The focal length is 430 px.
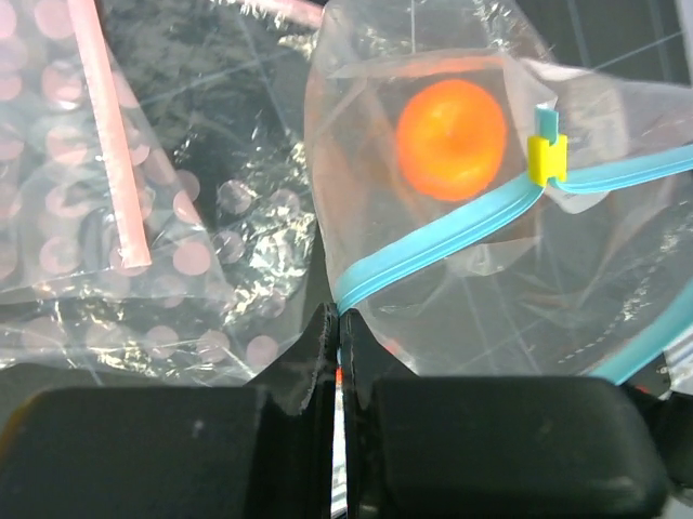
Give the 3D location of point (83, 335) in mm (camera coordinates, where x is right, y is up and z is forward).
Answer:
(-195, -55, 311)

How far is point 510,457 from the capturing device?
3.0cm

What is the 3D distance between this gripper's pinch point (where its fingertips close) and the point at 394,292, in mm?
245

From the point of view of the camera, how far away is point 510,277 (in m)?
0.427

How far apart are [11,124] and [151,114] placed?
0.284 feet

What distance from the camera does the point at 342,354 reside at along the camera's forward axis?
0.321 ft

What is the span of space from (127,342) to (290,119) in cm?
21.5

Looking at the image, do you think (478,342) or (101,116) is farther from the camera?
(478,342)

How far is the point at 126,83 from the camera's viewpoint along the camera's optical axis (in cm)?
29.3

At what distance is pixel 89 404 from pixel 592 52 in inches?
20.47

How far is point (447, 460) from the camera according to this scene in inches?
1.19

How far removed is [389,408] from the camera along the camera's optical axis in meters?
0.034

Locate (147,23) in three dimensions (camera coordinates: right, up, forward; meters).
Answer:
(-0.144, 0.172, 0.303)

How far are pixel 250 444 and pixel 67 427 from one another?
0.046ft

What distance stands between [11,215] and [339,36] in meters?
0.268

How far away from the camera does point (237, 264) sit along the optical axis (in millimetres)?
342

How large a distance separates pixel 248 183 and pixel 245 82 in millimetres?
77

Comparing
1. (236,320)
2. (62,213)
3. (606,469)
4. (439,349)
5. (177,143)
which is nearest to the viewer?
(606,469)

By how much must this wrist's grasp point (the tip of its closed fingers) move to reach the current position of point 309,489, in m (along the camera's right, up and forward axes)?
(-0.002, -0.015, -0.087)

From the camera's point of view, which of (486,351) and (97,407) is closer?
(97,407)

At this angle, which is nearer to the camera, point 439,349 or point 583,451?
point 583,451

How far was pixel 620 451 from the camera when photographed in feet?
0.101

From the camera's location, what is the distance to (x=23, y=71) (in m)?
0.278

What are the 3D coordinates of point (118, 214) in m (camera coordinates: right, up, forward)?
(-0.158, 0.033, 0.291)

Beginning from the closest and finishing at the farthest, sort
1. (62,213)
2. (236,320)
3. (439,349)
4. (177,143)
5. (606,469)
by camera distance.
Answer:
(606,469), (62,213), (177,143), (236,320), (439,349)

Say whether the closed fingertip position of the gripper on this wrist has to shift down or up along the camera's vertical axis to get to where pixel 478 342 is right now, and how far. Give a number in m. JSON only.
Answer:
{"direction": "down", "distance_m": 0.061}

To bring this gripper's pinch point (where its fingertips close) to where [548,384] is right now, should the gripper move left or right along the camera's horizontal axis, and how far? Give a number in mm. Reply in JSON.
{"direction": "right", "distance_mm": 20}
